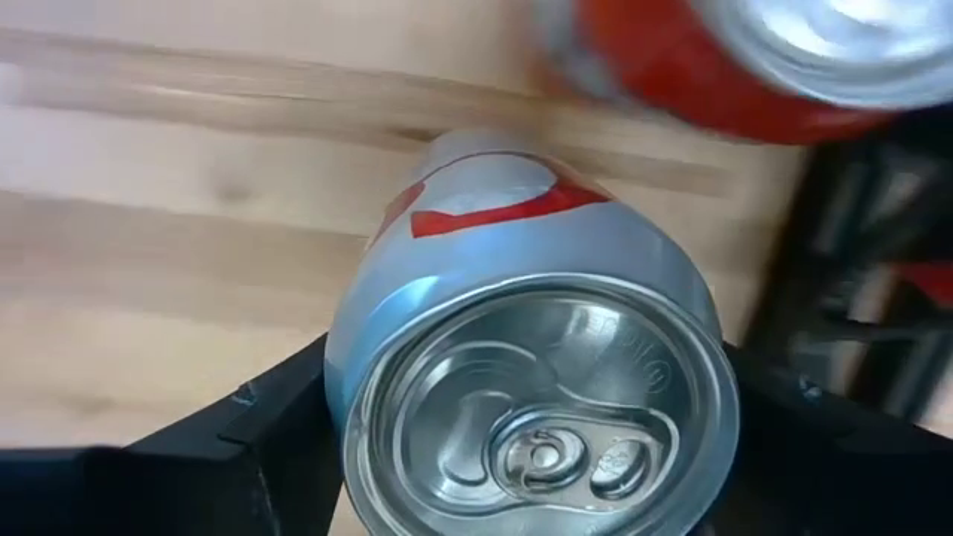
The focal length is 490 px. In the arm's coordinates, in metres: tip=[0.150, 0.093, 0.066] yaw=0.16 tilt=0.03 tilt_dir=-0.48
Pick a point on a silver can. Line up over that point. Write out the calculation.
Silver can: at (530, 389)
Spot straight below the gripper: (519, 349)
Gap right in the picture ≈ -0.003 m
Gap up in the picture ≈ 0.014 m, ignoring height (the point only appears below the landing spot because of the viewpoint)
Picture right, in the arm's axes = (cos(yaw), sin(yaw)) = (cos(0.16), sin(0.16)) = (0.987, 0.159)
Picture up, in the arm's axes = (-sin(yaw), cos(yaw)) = (-0.159, 0.987)
Move = gap right · picture right + gap up · picture up = -0.003 · (0.987, 0.159) + 0.014 · (-0.159, 0.987) = (-0.005, 0.013) m
Goal = tip + move = (0.150, 0.093) + (-0.005, 0.013) = (0.145, 0.106) m
Length of the move = √((-0.005)² + 0.013²) = 0.014 m
Lined up already (within 0.02 m)? 0.014 < 0.02, so yes
